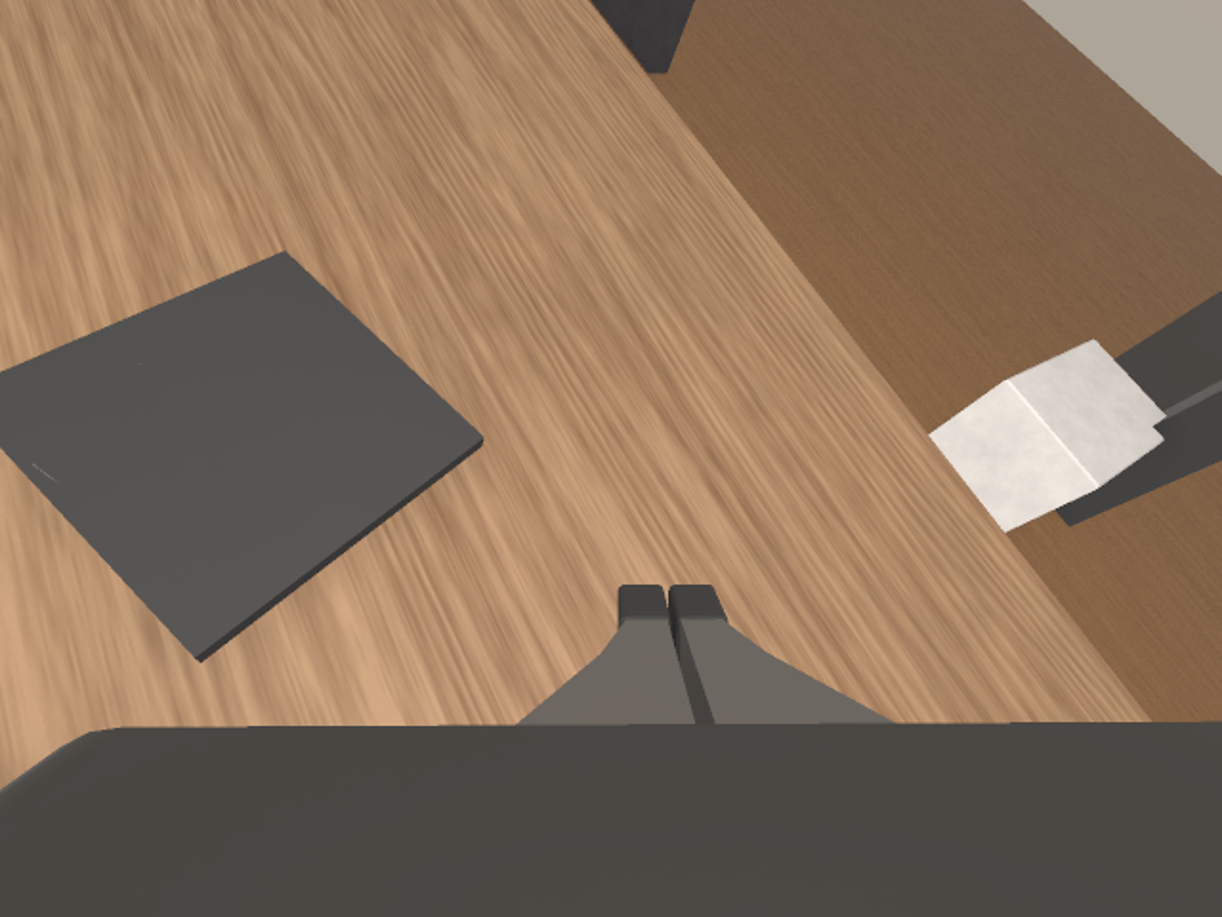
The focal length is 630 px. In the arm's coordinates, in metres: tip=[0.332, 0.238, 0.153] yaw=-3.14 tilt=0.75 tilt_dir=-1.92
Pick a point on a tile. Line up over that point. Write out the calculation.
Tile: at (228, 444)
Spot straight below the gripper: (557, 705)
Error right in the picture ≈ -0.106 m
Error up in the picture ≈ 0.068 m
Picture right, in the arm's axes = (cos(yaw), sin(yaw)) = (cos(-3.14), sin(-3.14)) = (-1.000, -0.002)
Picture up, in the arm's axes = (-sin(yaw), cos(yaw)) = (0.002, -1.000)
Move = error right × picture right + error up × picture up = -0.106 × (-1.000, -0.002) + 0.068 × (0.002, -1.000) = (0.106, -0.068) m
Goal = tip + move = (0.332, 0.238) + (0.106, -0.068) = (0.438, 0.170) m
Length of the move = √(0.106² + (-0.068)²) = 0.126 m
Already lined up (within 0.02 m)? 0.126 ≥ 0.02, so no
